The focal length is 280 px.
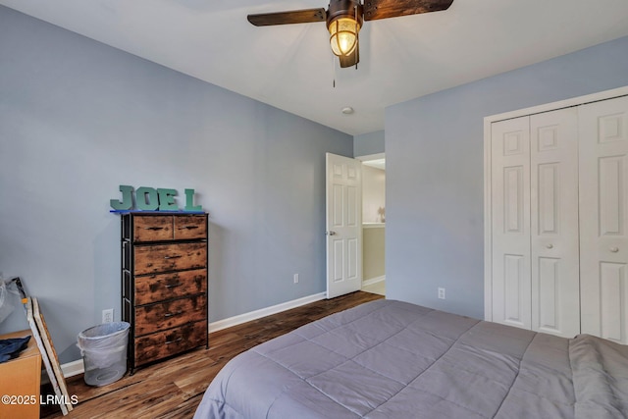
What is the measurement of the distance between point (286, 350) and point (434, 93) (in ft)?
9.86

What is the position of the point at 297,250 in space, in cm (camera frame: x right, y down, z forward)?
(-22, 55, 376)

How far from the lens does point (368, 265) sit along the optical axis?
5.02 m

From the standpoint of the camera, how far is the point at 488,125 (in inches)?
107

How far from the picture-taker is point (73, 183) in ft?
6.89

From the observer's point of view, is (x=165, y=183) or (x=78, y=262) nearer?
(x=78, y=262)

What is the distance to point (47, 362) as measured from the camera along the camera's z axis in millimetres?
1687

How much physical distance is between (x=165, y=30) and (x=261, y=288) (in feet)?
8.58

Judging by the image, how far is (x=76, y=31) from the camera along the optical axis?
211 centimetres

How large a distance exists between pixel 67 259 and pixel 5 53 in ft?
4.76

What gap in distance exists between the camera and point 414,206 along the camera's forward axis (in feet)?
10.5

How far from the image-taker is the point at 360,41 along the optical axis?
2.15 meters

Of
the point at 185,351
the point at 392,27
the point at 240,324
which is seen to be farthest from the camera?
the point at 240,324

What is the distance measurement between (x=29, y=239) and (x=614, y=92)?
14.5 feet

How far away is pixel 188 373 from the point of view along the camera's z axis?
2.10m

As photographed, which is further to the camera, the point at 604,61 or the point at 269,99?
the point at 269,99

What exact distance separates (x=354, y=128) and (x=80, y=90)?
3207mm

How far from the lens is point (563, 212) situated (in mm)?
2350

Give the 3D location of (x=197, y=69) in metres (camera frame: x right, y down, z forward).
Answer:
(-1.07, -1.30, 2.59)

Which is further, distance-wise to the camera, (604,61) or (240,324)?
(240,324)

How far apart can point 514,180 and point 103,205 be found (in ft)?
11.7

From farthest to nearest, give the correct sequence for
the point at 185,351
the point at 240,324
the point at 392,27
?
the point at 240,324 > the point at 185,351 > the point at 392,27

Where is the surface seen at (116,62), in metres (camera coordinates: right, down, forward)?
(-1.62, -1.21, 2.30)
